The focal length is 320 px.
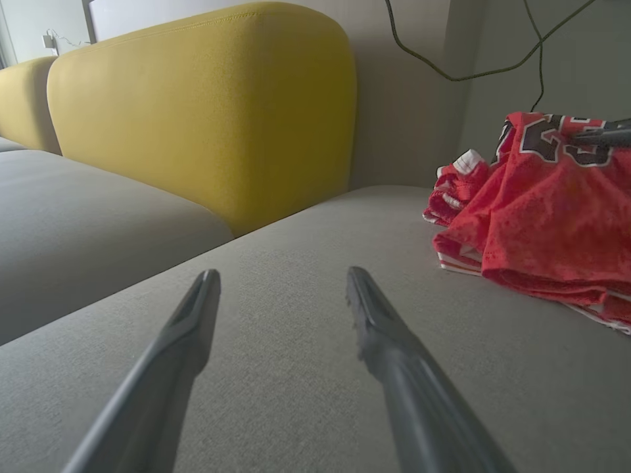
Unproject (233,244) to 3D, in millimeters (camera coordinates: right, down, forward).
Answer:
(-101, 9, 388)

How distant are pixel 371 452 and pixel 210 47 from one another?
24.08 inches

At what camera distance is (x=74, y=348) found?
210mm

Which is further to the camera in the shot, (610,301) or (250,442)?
(610,301)

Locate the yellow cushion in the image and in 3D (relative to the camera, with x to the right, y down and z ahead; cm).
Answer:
[202, 99], at (-20.3, -24.8, 57.0)

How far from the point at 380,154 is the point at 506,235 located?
46.6 centimetres

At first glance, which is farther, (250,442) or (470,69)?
(470,69)

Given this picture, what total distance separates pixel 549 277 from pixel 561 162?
0.108 meters

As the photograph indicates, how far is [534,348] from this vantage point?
0.746ft

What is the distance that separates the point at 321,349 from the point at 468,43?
0.671 meters

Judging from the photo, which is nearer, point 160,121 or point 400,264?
point 400,264

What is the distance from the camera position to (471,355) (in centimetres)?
21.6

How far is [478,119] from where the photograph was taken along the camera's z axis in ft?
2.314

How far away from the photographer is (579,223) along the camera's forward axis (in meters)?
0.292

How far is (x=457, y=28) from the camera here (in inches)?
23.80

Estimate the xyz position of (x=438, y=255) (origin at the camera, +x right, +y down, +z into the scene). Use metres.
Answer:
(0.124, 0.020, 0.342)

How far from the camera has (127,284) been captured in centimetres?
42.1

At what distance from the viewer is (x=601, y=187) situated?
29.4 centimetres
